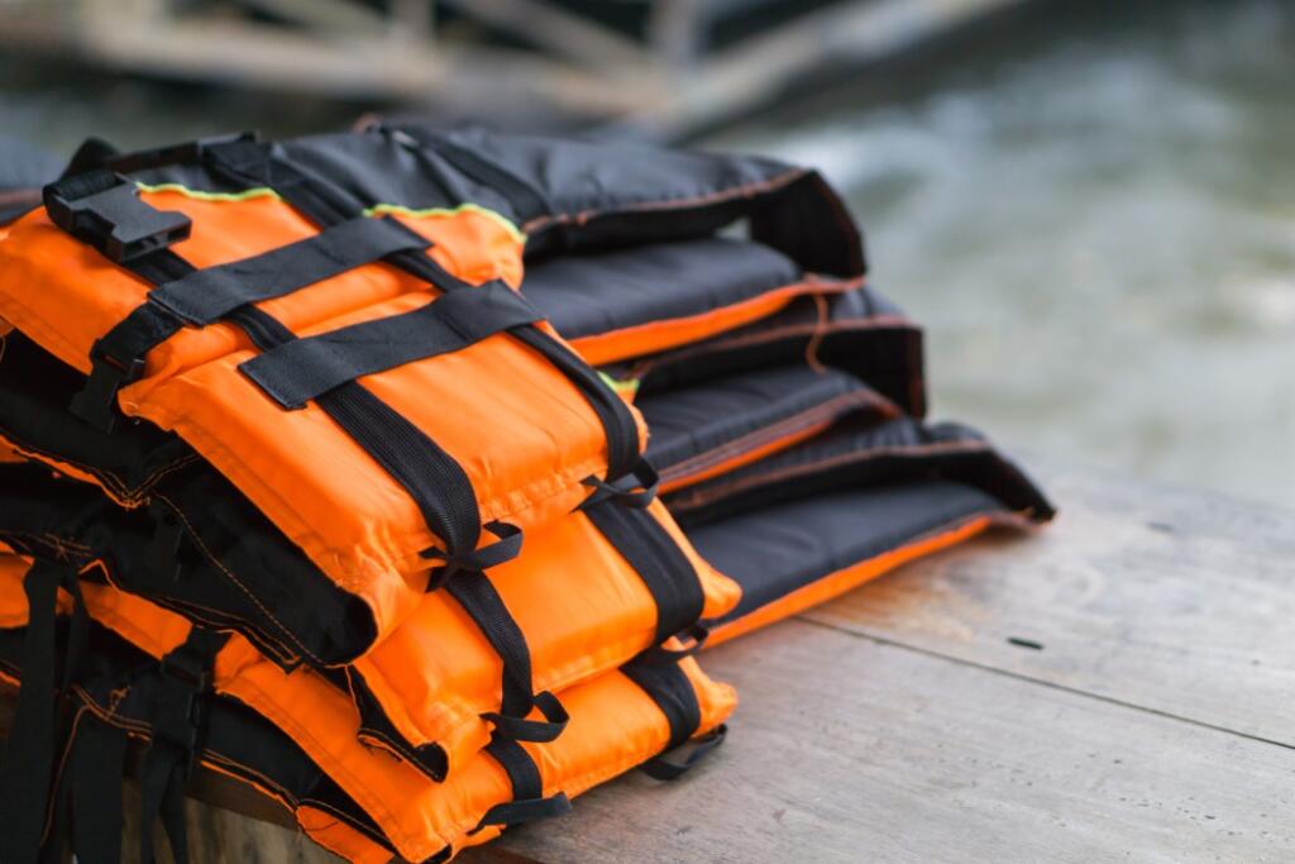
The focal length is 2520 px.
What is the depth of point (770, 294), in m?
1.432
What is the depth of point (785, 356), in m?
1.477
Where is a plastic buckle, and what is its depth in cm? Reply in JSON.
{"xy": [115, 220], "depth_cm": 119.9}
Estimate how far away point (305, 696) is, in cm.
114.7
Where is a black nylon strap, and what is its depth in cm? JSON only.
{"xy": [423, 266], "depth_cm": 126.2}
